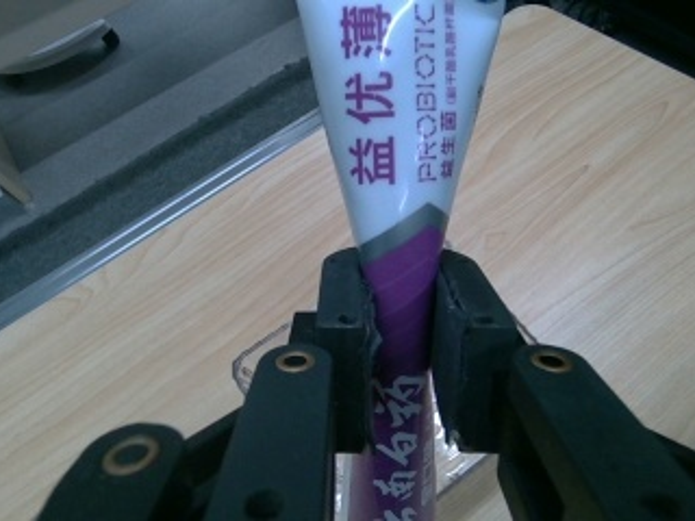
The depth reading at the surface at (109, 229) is 1198 millimetres.
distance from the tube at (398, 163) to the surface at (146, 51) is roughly 1760 millimetres
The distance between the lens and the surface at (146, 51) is 1558 millimetres.
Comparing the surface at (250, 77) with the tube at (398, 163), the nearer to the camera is the tube at (398, 163).
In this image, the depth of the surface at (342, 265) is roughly 95 millimetres.
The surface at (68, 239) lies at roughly 1195 millimetres from the camera.
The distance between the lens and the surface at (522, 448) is 72 millimetres.
